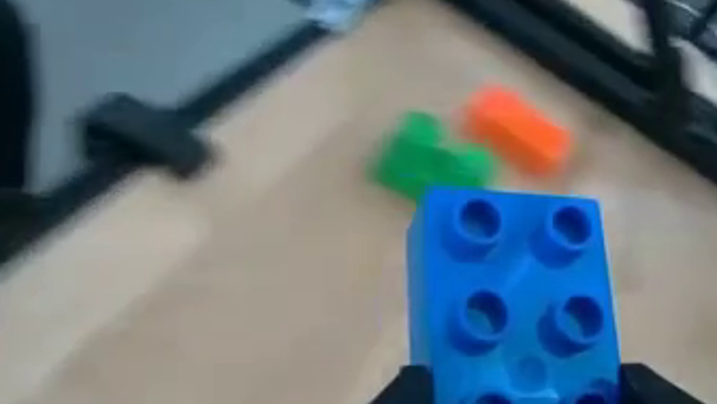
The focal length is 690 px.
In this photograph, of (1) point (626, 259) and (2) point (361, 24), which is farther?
(2) point (361, 24)

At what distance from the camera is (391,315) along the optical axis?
324 mm

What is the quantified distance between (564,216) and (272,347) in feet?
0.68

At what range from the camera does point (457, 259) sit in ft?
0.35

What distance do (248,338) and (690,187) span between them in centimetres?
33.4

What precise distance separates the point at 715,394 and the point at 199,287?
10.75 inches

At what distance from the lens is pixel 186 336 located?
290 mm

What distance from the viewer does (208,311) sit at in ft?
0.98

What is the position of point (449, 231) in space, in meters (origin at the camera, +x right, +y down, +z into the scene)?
(0.014, 0.005, 0.105)

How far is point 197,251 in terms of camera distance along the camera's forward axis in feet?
1.04

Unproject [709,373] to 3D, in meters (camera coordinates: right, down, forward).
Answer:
(0.195, 0.094, 0.356)

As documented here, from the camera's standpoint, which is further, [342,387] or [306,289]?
[306,289]

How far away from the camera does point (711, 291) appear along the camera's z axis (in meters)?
0.40

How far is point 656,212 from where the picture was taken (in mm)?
435

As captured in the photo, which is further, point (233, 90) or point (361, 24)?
point (361, 24)

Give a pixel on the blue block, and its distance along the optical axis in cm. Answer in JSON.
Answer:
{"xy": [513, 390], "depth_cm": 9.7}

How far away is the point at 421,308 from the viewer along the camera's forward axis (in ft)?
0.35

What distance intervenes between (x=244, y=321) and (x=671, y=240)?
0.910 feet
